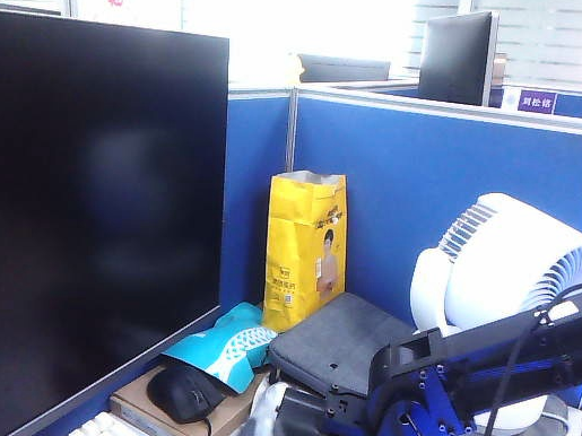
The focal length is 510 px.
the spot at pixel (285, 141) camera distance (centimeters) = 99.8
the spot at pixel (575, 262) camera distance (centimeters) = 64.1
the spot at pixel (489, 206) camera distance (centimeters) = 70.1
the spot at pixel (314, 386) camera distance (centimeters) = 71.3
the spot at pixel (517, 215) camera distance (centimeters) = 66.9
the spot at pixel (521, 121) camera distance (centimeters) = 77.0
